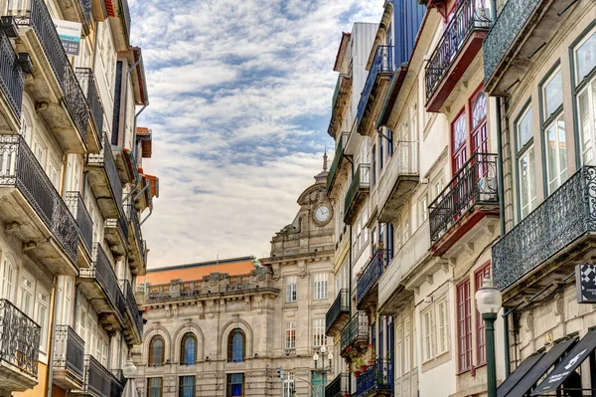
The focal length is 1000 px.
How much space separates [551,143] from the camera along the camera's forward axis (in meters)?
14.6

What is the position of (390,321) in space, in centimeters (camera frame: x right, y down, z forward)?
(272, 361, 2936)

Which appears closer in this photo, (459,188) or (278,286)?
(459,188)

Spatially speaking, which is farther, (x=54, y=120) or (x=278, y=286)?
(x=278, y=286)

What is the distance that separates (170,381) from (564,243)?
210 ft

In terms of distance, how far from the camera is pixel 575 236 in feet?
40.1

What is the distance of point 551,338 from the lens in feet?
47.6

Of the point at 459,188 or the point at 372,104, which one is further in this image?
the point at 372,104

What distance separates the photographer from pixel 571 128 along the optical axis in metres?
13.5

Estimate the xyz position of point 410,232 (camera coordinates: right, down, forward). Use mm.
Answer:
(2973, 890, 26391)

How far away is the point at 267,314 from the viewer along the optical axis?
70.4 m

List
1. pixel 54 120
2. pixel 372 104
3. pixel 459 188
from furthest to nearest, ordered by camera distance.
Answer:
pixel 372 104 → pixel 54 120 → pixel 459 188

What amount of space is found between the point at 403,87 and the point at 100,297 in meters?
11.4

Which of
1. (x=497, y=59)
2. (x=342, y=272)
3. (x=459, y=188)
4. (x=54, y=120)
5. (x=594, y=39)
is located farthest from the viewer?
(x=342, y=272)

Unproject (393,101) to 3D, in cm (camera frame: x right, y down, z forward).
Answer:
(265, -266, 2764)

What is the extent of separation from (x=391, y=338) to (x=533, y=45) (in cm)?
1568

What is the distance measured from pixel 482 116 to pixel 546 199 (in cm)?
592

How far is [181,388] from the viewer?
241 ft

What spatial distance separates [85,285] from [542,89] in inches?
671

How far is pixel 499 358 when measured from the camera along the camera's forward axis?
17266 millimetres

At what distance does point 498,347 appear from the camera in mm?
17500

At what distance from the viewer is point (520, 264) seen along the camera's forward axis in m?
14.8

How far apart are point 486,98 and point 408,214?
8430 millimetres
